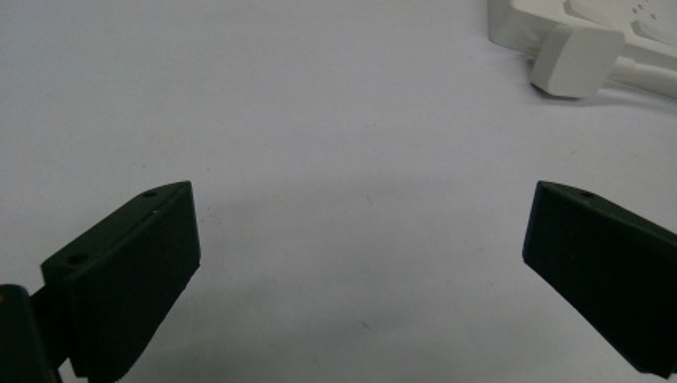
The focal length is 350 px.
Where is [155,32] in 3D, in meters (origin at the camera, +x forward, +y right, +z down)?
(0.172, -0.092, -0.080)

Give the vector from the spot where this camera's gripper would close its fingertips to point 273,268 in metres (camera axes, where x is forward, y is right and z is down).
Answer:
(0.009, -0.032, 0.025)

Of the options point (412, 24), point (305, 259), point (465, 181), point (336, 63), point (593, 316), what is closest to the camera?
point (593, 316)

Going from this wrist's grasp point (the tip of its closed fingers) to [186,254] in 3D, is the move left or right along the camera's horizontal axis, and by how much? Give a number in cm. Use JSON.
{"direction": "left", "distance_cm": 4.7}

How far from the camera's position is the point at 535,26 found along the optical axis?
211mm

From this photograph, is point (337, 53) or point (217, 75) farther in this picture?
point (337, 53)

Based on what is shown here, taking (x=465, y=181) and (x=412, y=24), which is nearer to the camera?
(x=465, y=181)

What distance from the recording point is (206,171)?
0.14m

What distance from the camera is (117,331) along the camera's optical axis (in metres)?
0.06

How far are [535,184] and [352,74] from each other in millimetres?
104

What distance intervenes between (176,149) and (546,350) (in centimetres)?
15.8

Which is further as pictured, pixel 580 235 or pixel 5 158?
pixel 5 158

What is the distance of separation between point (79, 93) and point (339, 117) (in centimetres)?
11.1

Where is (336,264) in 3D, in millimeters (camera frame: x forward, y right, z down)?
(126, -1, 26)

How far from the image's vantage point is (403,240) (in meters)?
0.14

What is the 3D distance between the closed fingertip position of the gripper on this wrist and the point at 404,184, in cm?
4.2

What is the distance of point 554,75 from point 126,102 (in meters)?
0.21

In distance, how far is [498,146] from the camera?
0.17 meters

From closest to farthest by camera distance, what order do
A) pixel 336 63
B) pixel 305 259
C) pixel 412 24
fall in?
pixel 305 259, pixel 336 63, pixel 412 24

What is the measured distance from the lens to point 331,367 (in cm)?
10.8

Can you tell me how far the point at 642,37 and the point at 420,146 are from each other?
0.17 metres

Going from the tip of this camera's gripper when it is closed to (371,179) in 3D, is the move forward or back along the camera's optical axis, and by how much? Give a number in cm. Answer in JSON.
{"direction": "forward", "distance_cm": 3.6}

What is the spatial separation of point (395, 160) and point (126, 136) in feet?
0.37

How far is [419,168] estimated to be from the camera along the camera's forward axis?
0.15m

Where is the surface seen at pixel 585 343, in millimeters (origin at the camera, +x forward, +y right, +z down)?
(125, 90, 55)

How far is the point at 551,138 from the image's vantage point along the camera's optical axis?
0.18 metres

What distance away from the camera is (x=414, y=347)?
0.12 metres
